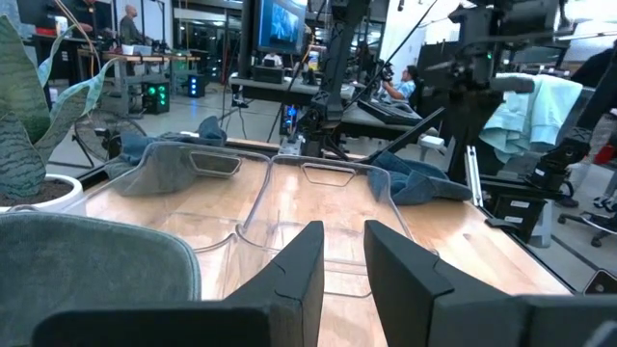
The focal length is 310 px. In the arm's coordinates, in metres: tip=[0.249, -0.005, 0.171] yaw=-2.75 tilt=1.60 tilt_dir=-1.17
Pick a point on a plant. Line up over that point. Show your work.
Plant: pixel (35, 128)
Spot straight below the gripper: below the image
Offset right in the image ≈ -0.276 m
Offset up in the image ≈ 0.199 m
Image right, in the arm's axes = (cos(yaw), sin(yaw)) = (cos(-2.75), sin(-2.75)) = (-0.924, -0.382)
Image up, in the arm's axes = (-sin(yaw), cos(yaw)) = (0.382, -0.924)
Move = offset right * image right + offset up * image up = -0.276 * (-0.924, -0.382) + 0.199 * (0.382, -0.924) = (0.331, -0.078) m
Target = tip + move = (0.249, -0.005) + (0.331, -0.078) = (0.580, -0.083) m
Distance to move = sqrt(0.331^2 + (-0.078)^2) = 0.340 m
Lined up before the move (within 0.02 m)? 0.340 >= 0.02, so no
